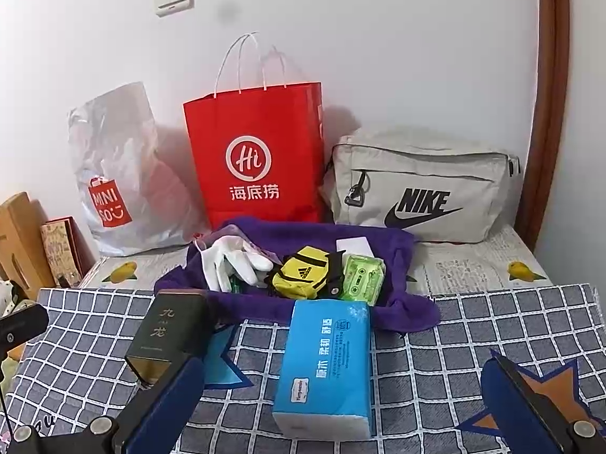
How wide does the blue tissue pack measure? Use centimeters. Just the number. 8.8
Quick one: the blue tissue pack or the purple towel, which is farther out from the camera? purple towel
